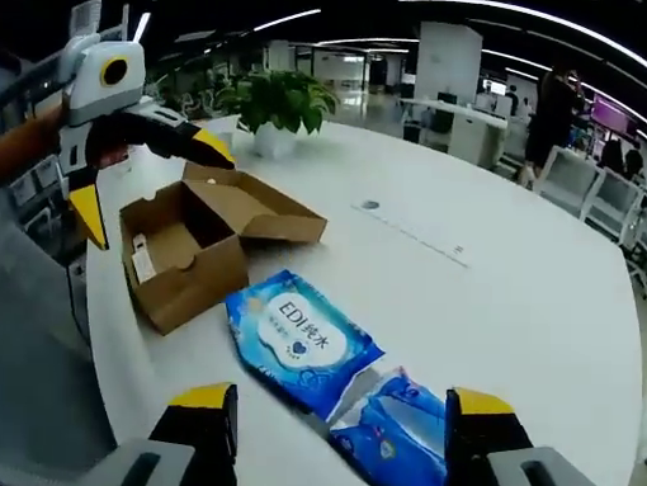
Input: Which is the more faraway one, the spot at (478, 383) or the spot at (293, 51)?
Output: When the spot at (478, 383) and the spot at (293, 51) are compared by camera distance, the farther is the spot at (293, 51).
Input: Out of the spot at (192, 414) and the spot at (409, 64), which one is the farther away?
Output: Ranking the spot at (192, 414) and the spot at (409, 64) by depth, the farther comes out as the spot at (409, 64).
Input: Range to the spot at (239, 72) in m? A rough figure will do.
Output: Looking through the camera, the spot at (239, 72) is about 5.3 meters away.
